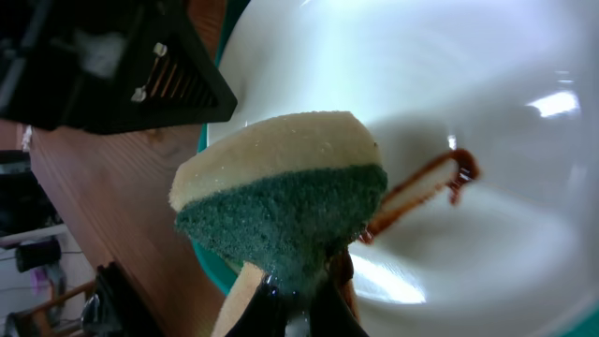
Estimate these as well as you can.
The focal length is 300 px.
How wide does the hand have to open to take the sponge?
5.3 cm

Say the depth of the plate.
12.7 cm

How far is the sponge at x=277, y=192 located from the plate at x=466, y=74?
10.3 cm

